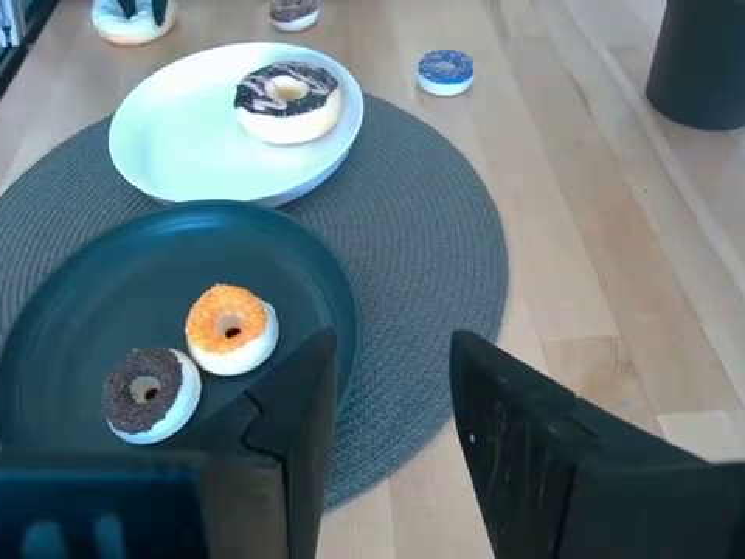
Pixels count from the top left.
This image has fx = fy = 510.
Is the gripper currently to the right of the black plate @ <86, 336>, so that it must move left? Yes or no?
yes
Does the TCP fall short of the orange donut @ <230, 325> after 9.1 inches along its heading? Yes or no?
no
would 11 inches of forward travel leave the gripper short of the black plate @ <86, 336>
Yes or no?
no
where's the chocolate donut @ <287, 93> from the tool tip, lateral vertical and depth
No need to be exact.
left by 2 inches, up by 2 inches, forward by 12 inches
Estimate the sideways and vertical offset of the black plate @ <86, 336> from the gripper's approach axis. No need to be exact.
left by 6 inches, down by 3 inches
